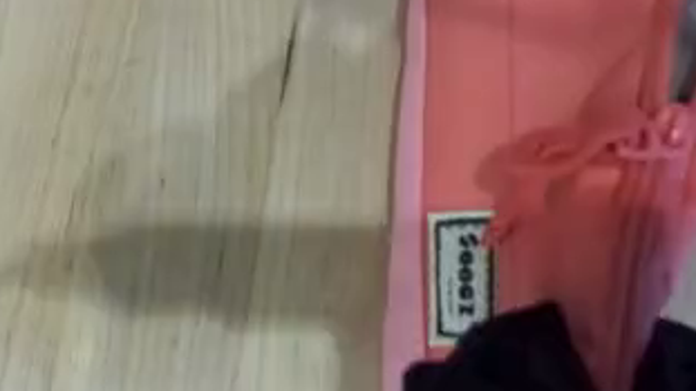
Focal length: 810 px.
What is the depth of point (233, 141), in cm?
26.5
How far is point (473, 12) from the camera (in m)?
0.205
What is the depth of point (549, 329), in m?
0.179
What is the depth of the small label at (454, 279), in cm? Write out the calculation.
Physical size ≈ 1.6 cm
Edges: (428, 279), (493, 279)
Apparent size = 493 - 428 = 65 px
Depth = focal length * physical size / apparent size = 810 * 1.6 / 65 = 19.9 cm
